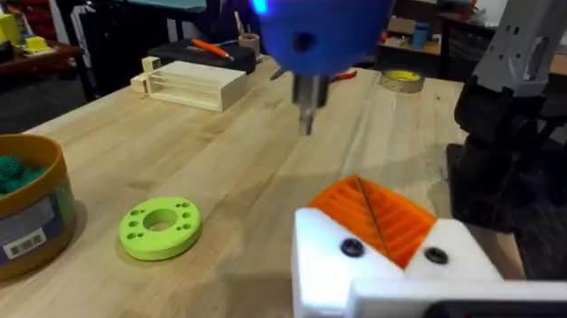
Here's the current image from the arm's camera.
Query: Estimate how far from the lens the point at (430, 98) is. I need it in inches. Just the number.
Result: 30.1
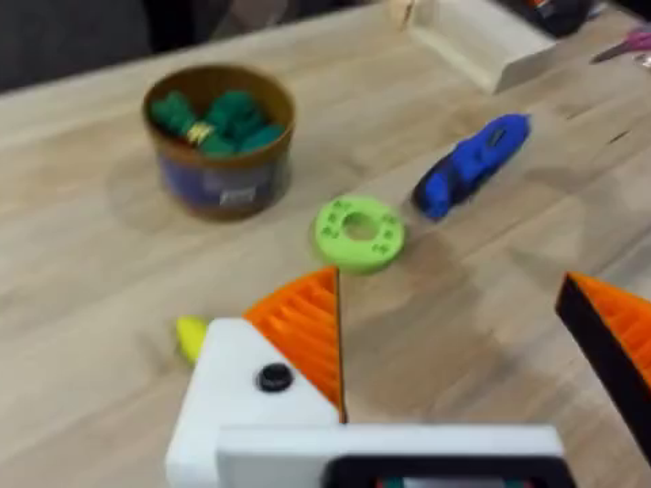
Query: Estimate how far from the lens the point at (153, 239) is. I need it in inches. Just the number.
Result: 18.7
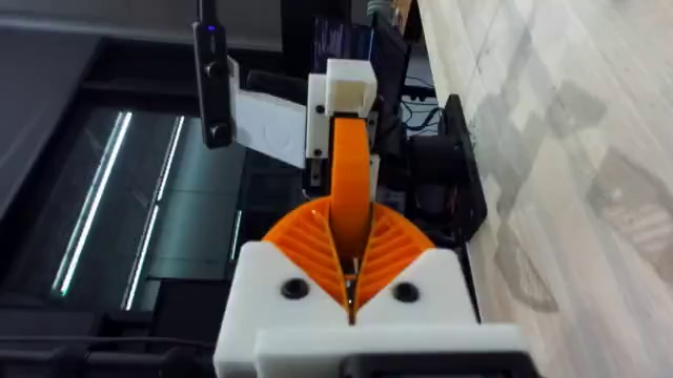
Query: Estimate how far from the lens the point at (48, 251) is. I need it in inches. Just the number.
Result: 98.0
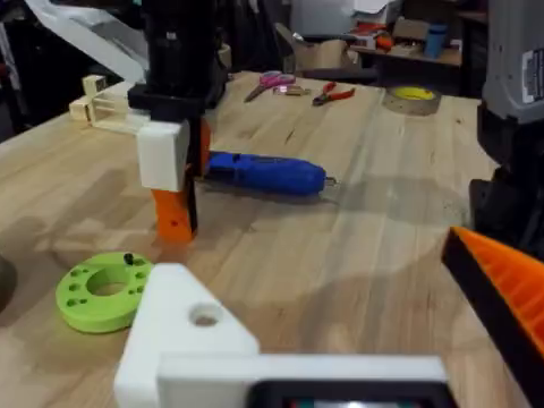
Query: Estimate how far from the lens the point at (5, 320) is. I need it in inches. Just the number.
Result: 13.8
